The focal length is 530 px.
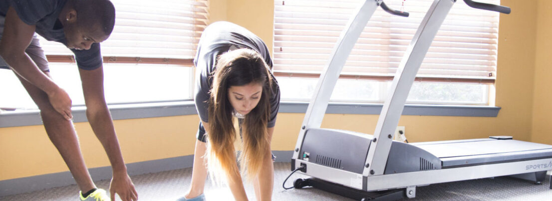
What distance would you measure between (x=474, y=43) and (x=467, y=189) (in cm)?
125

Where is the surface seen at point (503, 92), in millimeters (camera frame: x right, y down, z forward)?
(1707, -61, 3799)

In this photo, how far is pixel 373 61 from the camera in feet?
12.4

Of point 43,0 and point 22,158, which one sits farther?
point 22,158

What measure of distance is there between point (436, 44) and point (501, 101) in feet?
2.20

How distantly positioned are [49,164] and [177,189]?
67cm

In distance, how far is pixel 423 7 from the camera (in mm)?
3760

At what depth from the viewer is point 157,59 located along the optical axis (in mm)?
3356

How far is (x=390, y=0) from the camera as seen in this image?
152 inches

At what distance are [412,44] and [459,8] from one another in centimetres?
132

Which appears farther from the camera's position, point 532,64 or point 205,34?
point 532,64

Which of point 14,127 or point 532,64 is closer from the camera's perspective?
point 14,127

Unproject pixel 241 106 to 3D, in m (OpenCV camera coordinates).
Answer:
(-0.10, 0.02, 1.64)

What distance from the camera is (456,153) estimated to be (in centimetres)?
299

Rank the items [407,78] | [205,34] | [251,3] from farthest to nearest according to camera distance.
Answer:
[251,3]
[407,78]
[205,34]

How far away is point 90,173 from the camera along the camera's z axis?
313 cm

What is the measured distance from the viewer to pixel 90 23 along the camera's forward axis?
5.63ft

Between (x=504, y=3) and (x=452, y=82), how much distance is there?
696 mm

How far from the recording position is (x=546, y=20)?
3.72 meters

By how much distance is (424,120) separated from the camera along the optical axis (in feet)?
12.4

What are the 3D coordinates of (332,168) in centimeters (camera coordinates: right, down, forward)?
(30, 36, 280)

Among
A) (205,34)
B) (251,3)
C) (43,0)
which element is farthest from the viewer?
(251,3)

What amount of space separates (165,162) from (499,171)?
2.05m
